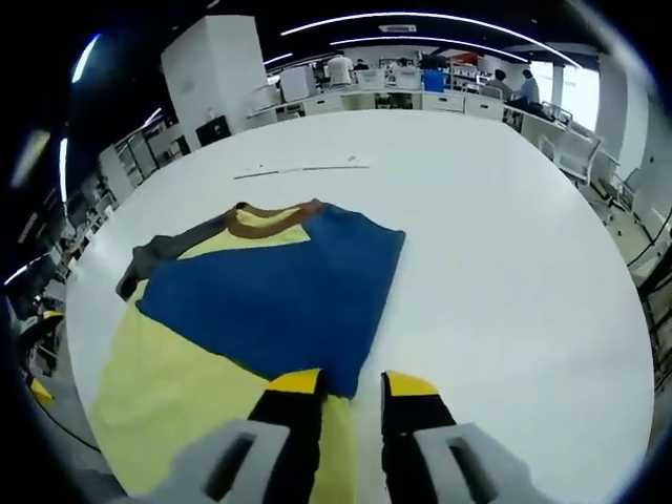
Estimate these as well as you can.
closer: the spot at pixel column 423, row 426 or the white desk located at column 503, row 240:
spot at pixel column 423, row 426
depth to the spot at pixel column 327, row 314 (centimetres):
15.8
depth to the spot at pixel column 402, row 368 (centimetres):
13.0
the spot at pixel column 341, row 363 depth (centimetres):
13.2
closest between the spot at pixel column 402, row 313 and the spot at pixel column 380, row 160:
spot at pixel column 402, row 313
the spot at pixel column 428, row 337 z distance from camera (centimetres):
14.1
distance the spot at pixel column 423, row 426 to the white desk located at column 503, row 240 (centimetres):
20.4
